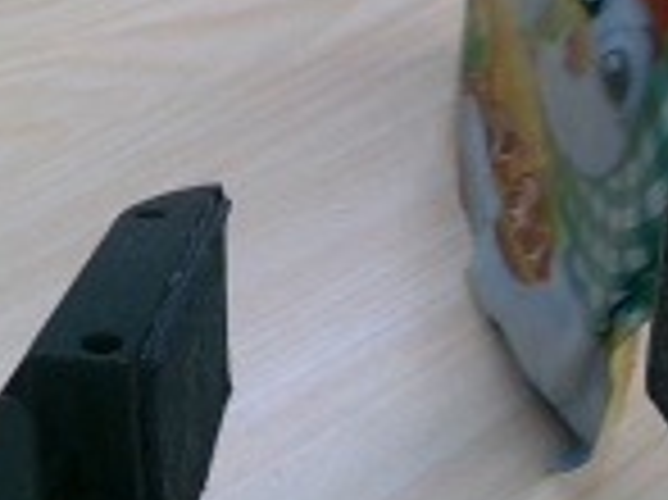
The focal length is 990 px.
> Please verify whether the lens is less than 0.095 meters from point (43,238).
no
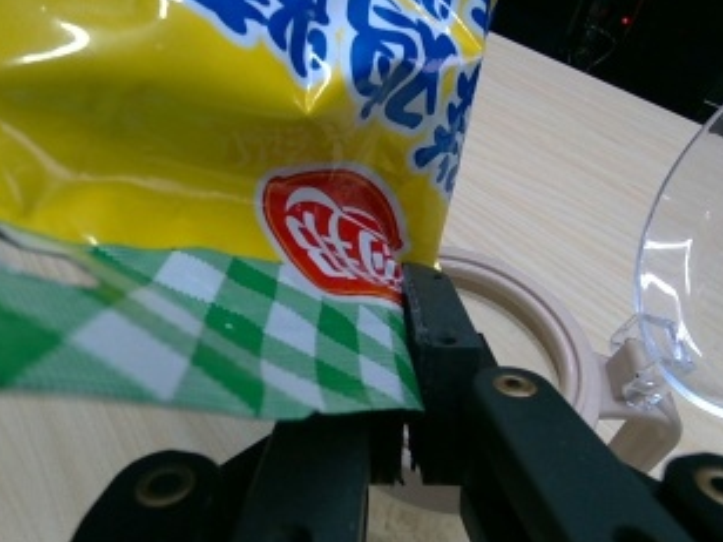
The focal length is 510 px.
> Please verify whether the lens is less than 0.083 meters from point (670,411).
no
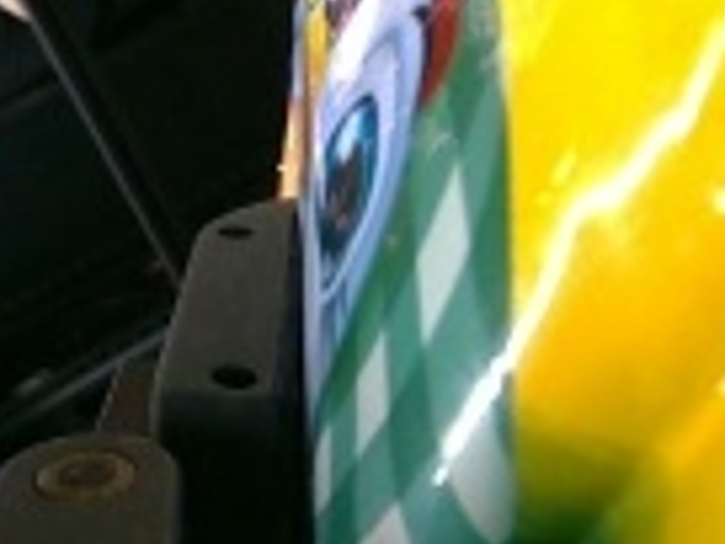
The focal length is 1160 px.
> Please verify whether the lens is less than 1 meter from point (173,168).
no
